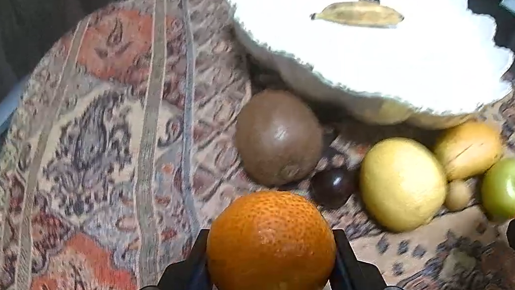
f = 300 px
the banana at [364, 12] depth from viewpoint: 29 centimetres
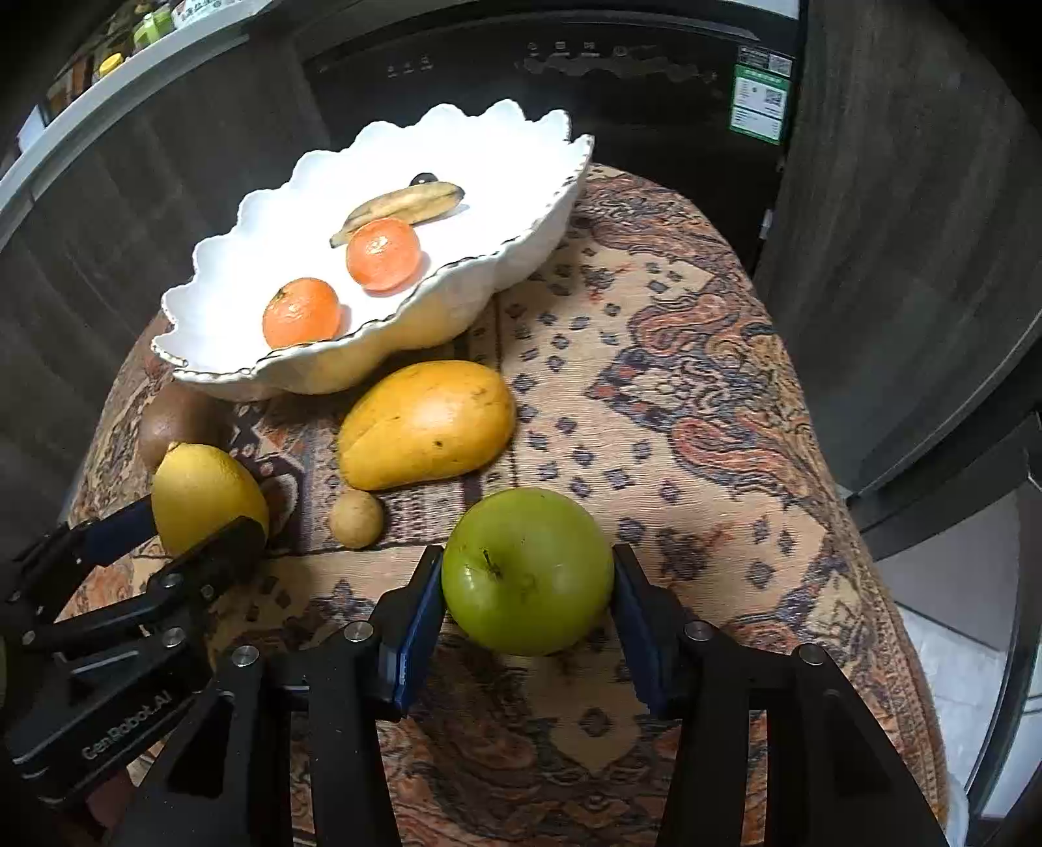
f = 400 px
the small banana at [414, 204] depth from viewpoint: 23 centimetres
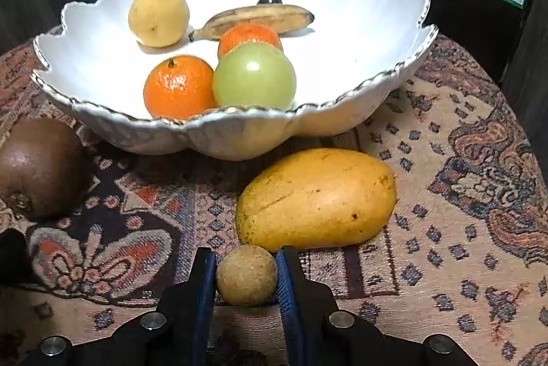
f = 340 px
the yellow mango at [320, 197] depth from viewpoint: 14 centimetres
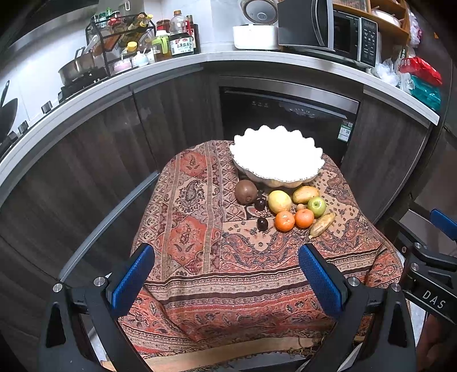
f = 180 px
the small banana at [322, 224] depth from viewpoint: 36 centimetres
